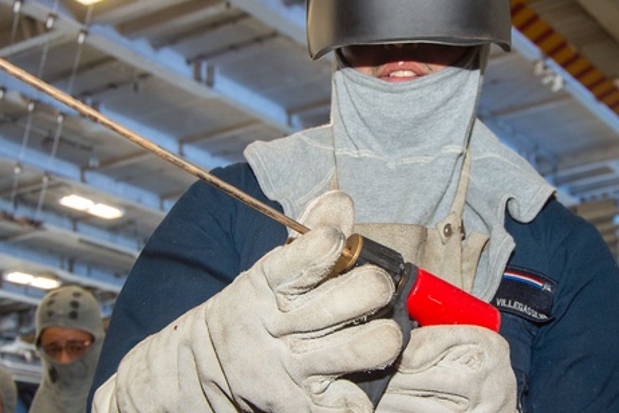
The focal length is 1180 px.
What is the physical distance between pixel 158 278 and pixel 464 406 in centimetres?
60

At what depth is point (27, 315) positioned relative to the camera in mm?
19399

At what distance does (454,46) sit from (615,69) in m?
8.36

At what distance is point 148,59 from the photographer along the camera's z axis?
11.0 m

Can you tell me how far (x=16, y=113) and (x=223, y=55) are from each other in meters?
2.62

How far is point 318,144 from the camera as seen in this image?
6.80 feet

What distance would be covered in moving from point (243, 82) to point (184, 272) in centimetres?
1065

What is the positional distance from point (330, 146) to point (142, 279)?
418mm

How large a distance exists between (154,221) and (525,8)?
9112mm

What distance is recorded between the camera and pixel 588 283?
6.41 ft

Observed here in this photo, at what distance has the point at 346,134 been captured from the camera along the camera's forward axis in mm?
2028

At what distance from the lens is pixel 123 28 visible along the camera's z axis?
1089cm

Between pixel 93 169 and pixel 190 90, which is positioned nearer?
pixel 190 90

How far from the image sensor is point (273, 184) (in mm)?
2009

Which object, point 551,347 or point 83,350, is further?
point 83,350

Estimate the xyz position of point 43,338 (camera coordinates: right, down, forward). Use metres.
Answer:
(-1.31, 0.65, 5.72)

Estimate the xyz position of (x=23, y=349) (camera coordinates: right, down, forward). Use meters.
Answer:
(-5.29, 2.65, 21.40)

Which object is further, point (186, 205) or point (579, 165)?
point (579, 165)

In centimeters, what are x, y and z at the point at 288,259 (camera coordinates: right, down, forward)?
(-2, 6, 136)

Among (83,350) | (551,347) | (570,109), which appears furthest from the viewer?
(570,109)

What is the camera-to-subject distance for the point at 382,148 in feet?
6.60

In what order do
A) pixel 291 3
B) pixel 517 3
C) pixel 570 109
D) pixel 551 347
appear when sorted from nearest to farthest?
pixel 551 347, pixel 517 3, pixel 291 3, pixel 570 109

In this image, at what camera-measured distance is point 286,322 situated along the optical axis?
1388 mm
